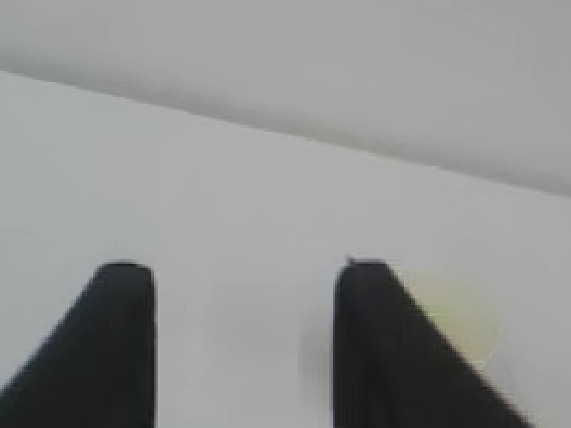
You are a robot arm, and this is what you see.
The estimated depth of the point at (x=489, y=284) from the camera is seventy-six centimetres.
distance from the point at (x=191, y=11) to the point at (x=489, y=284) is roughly twenty-eight centimetres
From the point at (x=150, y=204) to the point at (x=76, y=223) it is six centimetres.
